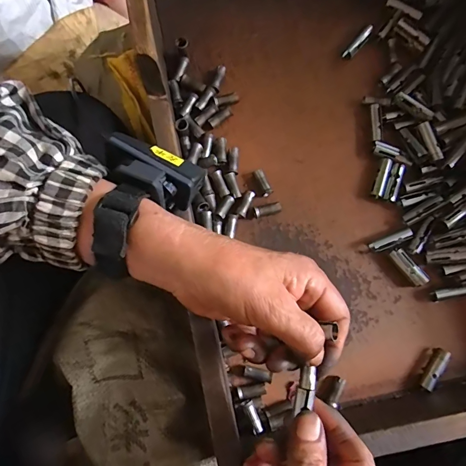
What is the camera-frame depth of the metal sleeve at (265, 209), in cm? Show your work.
Edges: (253, 213), (281, 206)
Physical size parallel to the image plane ≈ 2.7 cm
Size in the image = √((281 - 253)² + (213 - 206)²) = 29 px
Focal length ≈ 370 px
Depth = focal length · physical size / size in the image = 370 · 2.7 / 29 = 34.4 cm
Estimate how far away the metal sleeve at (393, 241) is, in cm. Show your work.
Edges: (370, 250), (413, 232)
Physical size parallel to the image plane ≈ 4.2 cm
Size in the image = √((413 - 370)² + (250 - 232)²) = 47 px
Depth = focal length · physical size / size in the image = 370 · 4.2 / 47 = 33.1 cm
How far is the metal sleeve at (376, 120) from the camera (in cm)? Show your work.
Edges: (375, 103), (377, 140)
Physical size parallel to the image plane ≈ 3.5 cm
Size in the image = √((377 - 375)² + (140 - 103)²) = 37 px
Depth = focal length · physical size / size in the image = 370 · 3.5 / 37 = 35.0 cm
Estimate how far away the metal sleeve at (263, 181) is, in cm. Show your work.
Edges: (257, 169), (267, 196)
Physical size parallel to the image plane ≈ 2.6 cm
Size in the image = √((267 - 257)² + (196 - 169)²) = 29 px
Depth = focal length · physical size / size in the image = 370 · 2.6 / 29 = 33.2 cm
